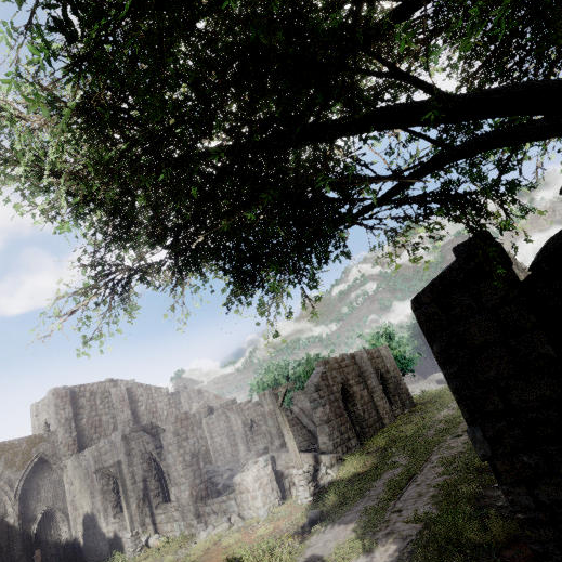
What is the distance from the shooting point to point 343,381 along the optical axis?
2381 centimetres

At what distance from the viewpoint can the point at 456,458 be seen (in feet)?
39.4

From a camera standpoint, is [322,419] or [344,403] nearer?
[322,419]

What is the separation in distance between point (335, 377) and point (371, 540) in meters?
15.2

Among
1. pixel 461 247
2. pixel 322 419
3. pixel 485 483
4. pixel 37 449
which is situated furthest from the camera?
pixel 37 449

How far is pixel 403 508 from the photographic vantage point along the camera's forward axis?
31.6 feet

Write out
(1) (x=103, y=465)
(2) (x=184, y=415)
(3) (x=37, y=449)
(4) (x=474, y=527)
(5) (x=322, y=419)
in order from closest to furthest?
(4) (x=474, y=527), (2) (x=184, y=415), (5) (x=322, y=419), (1) (x=103, y=465), (3) (x=37, y=449)

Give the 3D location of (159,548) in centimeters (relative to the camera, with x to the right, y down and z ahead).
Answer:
(-569, 1260, 1498)

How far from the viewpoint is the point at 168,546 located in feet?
46.5

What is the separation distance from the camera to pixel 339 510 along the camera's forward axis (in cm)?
1112

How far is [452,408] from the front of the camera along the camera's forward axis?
73.4 ft

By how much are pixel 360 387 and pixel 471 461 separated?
14134 mm

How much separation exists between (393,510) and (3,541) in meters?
26.2

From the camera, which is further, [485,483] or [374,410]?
[374,410]

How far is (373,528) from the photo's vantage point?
29.1ft

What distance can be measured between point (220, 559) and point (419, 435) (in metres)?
11.6

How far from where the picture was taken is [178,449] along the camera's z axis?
55.9ft

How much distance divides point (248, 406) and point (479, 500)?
88.0ft

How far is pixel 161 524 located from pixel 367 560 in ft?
50.3

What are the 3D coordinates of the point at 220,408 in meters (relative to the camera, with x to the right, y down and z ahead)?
(-7.22, 15.31, 39.45)

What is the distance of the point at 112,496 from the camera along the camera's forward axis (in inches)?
848

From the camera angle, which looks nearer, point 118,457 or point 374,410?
point 118,457

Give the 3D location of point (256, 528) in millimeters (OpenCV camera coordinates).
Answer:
(-962, 9533, 12502)
